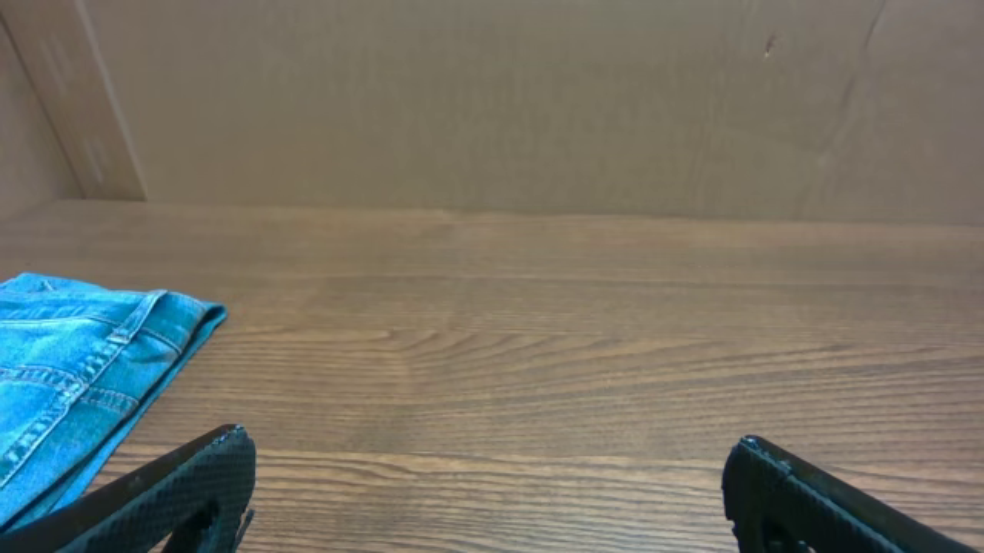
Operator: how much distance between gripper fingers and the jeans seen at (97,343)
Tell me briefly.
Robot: 33.3 centimetres away.
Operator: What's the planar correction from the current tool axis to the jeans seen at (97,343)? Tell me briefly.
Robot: Move 25.2 centimetres to the left and 10.3 centimetres down.
